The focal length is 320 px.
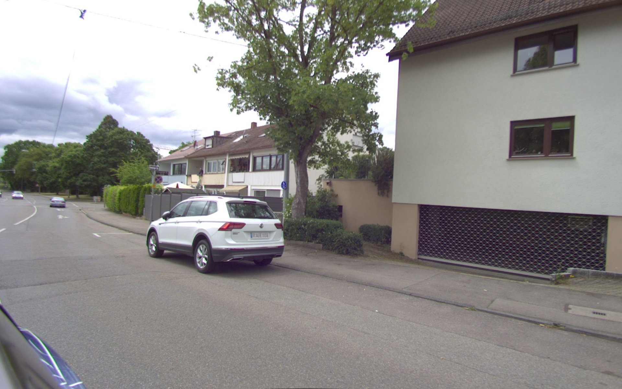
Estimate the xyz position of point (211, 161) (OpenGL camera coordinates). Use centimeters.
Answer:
(-981, 317, -3345)

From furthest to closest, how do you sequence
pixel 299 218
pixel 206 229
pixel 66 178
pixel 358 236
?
1. pixel 66 178
2. pixel 299 218
3. pixel 358 236
4. pixel 206 229

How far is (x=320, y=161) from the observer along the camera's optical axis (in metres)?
16.0

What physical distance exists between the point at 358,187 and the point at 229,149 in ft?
54.0

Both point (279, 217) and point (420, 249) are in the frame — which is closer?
point (279, 217)

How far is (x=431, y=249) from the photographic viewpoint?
558 inches

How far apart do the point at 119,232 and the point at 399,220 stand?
11.7 metres

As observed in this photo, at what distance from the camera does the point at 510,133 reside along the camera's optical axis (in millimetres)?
10670

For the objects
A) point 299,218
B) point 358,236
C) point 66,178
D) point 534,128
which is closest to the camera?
point 358,236

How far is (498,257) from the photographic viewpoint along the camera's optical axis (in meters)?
13.1

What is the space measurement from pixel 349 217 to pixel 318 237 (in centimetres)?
566

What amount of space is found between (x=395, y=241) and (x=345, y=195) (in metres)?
3.83

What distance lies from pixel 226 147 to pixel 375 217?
1926 centimetres

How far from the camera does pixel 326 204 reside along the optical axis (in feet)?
50.3

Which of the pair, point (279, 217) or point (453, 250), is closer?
point (279, 217)

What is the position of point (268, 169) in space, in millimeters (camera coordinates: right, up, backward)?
(-2925, 1782, -24858)

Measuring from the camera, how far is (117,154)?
73.8 meters

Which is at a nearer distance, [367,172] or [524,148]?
[524,148]

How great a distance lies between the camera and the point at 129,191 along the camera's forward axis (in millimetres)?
27459

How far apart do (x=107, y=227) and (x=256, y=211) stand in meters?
11.8

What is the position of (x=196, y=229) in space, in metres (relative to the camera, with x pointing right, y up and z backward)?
(-2.44, -0.77, -7.20)

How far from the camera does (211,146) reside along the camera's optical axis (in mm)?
33937

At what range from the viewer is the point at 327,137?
48.7 ft
